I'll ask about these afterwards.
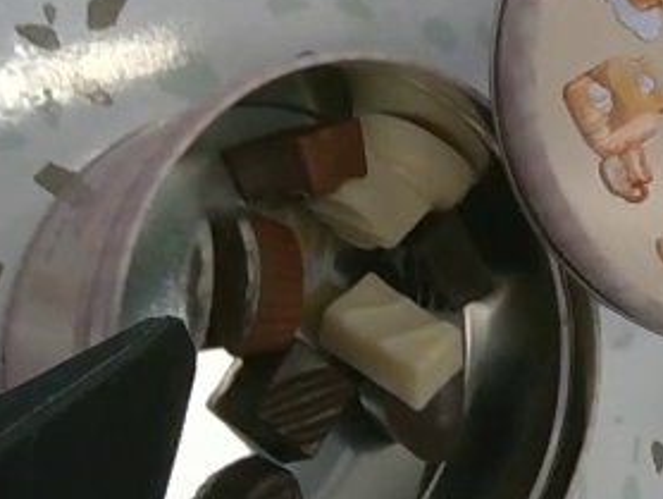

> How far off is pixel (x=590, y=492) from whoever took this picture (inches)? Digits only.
13.1
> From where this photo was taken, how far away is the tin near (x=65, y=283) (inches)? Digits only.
7.9
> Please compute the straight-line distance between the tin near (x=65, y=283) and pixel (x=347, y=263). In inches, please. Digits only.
3.7
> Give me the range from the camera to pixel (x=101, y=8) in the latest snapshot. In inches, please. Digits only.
9.9
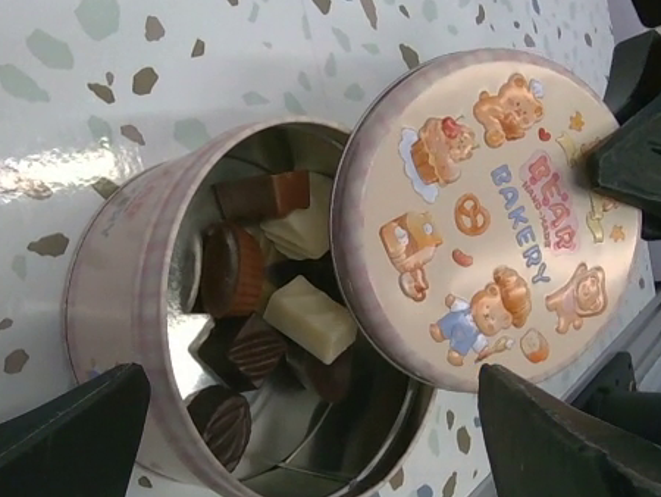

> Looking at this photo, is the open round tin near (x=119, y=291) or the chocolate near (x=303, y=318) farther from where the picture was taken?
chocolate
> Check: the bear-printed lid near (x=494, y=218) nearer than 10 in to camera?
Yes
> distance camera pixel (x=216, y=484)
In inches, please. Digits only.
6.3
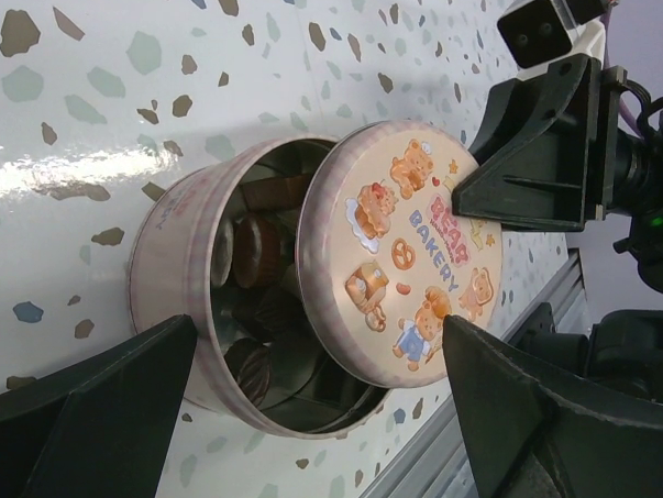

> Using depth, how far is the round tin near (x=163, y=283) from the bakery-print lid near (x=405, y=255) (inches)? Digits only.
3.9
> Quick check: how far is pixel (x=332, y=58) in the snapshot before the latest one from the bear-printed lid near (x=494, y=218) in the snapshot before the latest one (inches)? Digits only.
5.7
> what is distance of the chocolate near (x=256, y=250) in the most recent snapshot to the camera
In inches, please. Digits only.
8.0
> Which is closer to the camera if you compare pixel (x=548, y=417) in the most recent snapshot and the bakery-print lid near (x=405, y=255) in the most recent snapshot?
pixel (x=548, y=417) in the most recent snapshot
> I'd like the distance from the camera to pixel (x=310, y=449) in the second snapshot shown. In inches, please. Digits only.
9.9
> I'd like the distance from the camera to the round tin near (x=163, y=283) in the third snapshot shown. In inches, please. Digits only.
6.4
